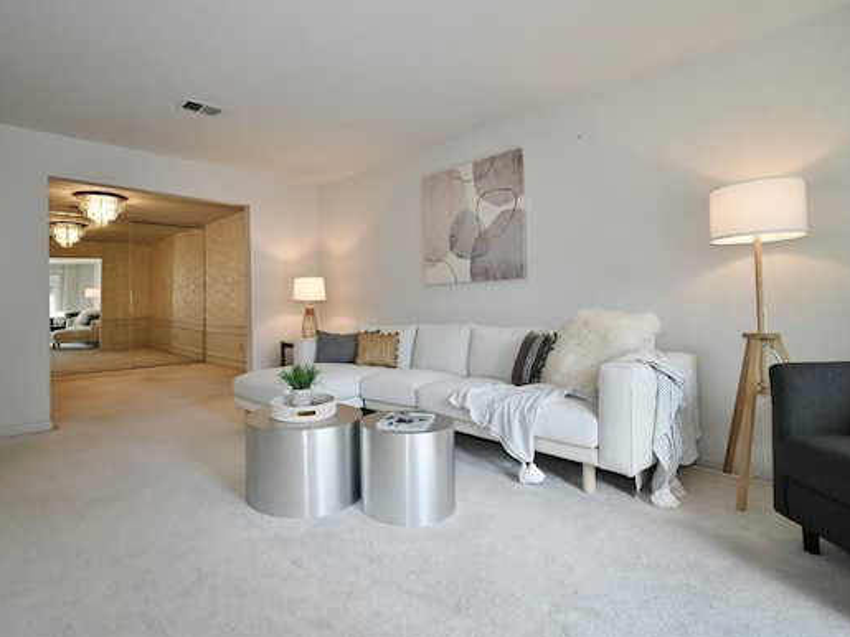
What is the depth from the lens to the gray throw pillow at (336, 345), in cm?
423.4
